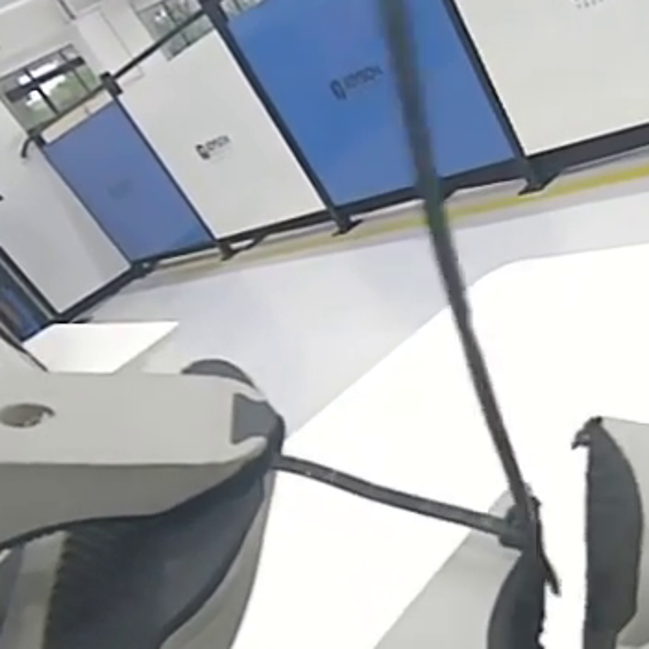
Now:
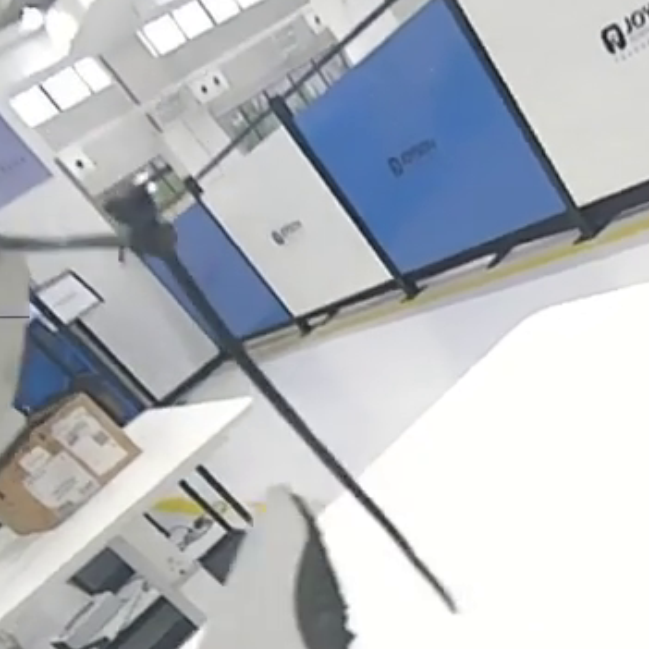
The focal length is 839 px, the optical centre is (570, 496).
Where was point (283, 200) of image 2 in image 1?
[211, 111]
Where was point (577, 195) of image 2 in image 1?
[527, 143]
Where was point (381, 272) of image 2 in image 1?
[314, 201]
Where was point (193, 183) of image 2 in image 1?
[110, 81]
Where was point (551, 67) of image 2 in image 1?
[510, 5]
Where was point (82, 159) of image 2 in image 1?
out of view
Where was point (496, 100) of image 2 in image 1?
[448, 33]
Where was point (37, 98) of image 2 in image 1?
out of view
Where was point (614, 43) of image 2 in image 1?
out of view
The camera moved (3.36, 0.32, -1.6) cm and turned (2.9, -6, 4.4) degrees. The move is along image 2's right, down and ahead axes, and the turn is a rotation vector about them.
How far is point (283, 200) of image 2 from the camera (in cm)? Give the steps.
In image 1: (211, 111)
Lens distortion: too large to triangulate
Depth ≈ 408.8 cm
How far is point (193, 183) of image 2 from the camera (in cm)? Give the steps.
In image 1: (110, 81)
Lens distortion: too large to triangulate
Depth ≈ 444.0 cm
